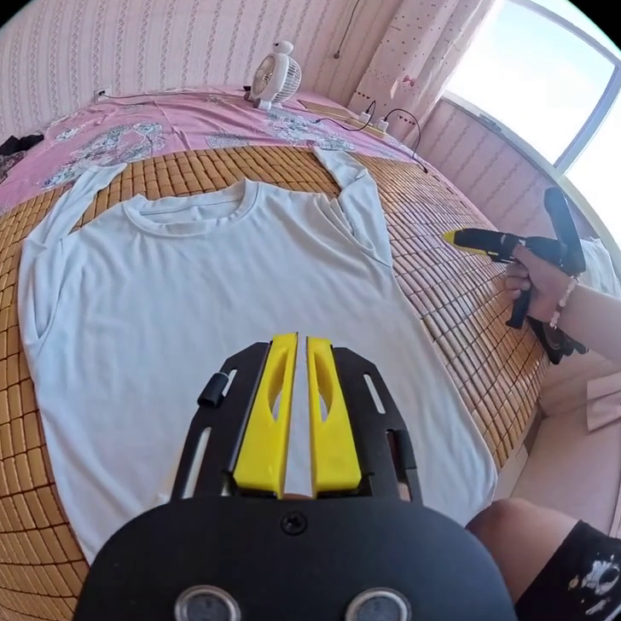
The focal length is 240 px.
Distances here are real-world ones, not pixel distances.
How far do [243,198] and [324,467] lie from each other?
0.406m

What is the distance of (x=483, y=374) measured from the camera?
32.3 centimetres

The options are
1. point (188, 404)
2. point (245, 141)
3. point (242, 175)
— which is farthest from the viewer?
point (245, 141)

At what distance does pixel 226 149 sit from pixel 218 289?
1.390 ft

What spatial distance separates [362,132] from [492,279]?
32.33 inches

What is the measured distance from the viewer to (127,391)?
7.07 inches

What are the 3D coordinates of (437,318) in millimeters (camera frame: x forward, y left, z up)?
(352, -201, -10)

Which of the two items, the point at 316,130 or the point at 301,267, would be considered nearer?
the point at 301,267

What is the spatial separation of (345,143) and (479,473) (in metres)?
0.933

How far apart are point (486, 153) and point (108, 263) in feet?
5.761

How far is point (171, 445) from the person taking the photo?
0.168 metres

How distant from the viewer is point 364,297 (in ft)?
1.054

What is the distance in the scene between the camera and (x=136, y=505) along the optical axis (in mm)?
127

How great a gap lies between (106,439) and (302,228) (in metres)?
0.368

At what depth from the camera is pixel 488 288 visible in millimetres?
471

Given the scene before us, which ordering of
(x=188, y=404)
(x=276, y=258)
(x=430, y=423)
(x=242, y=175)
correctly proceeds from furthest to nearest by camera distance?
1. (x=242, y=175)
2. (x=276, y=258)
3. (x=430, y=423)
4. (x=188, y=404)

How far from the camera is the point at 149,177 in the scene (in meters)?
0.362

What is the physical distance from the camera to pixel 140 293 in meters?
0.237

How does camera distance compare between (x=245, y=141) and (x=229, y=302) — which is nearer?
(x=229, y=302)

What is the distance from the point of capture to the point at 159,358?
0.207m

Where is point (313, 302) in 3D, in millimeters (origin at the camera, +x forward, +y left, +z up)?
(295, -4, 10)

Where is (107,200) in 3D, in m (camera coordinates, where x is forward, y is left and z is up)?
(0.308, 0.351, 0.205)
